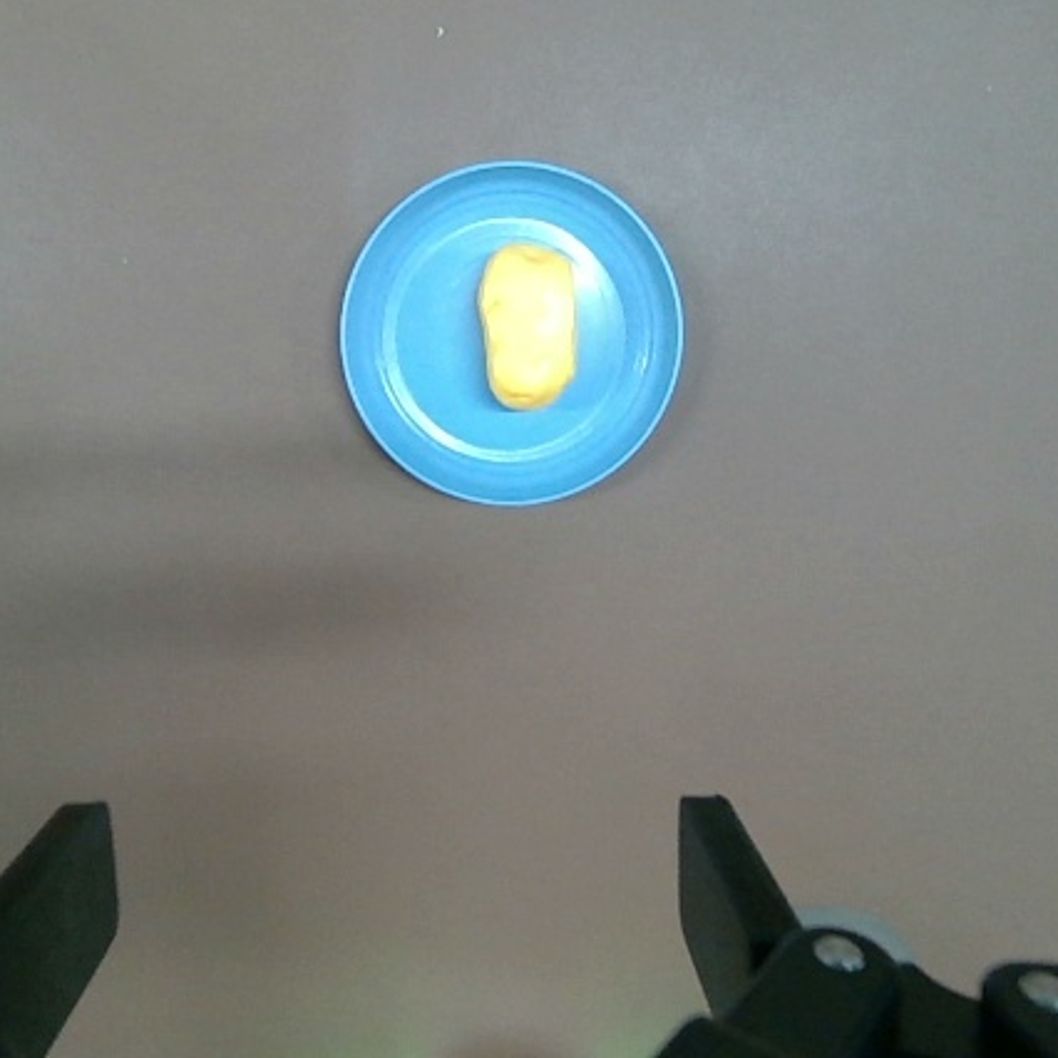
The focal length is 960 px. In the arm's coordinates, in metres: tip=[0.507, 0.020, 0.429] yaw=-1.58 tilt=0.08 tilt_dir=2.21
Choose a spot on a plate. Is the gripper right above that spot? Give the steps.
Plate: at (413, 348)
Where the gripper would land: (479, 450)
Error right in the image ≈ -0.040 m
Error up in the image ≈ 0.062 m
Image right, in the arm's axes = (cos(yaw), sin(yaw)) = (cos(-1.58), sin(-1.58)) = (-0.009, -1.000)
Image up, in the arm's axes = (-sin(yaw), cos(yaw)) = (1.000, -0.009)
Move = error right × image right + error up × image up = -0.040 × (-0.009, -1.000) + 0.062 × (1.000, -0.009) = (0.062, 0.039) m
Target = tip + move = (0.507, 0.020) + (0.062, 0.039) = (0.569, 0.059) m
Length of the move = √(0.062² + 0.039²) = 0.073 m
Lined up (within 0.02 m)? 0.073 ≥ 0.02, so no
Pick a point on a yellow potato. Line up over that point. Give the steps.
Yellow potato: at (530, 286)
Where the gripper would land: (479, 450)
Error right in the image ≈ 0.029 m
Error up in the image ≈ 0.096 m
Image right, in the arm's axes = (cos(yaw), sin(yaw)) = (cos(-1.58), sin(-1.58)) = (-0.009, -1.000)
Image up, in the arm's axes = (-sin(yaw), cos(yaw)) = (1.000, -0.009)
Move = error right × image right + error up × image up = 0.029 × (-0.009, -1.000) + 0.096 × (1.000, -0.009) = (0.096, -0.030) m
Target = tip + move = (0.507, 0.020) + (0.096, -0.030) = (0.603, -0.010) m
Length of the move = √(0.096² + (-0.030)²) = 0.101 m
Already lined up (within 0.02 m)? 0.101 ≥ 0.02, so no
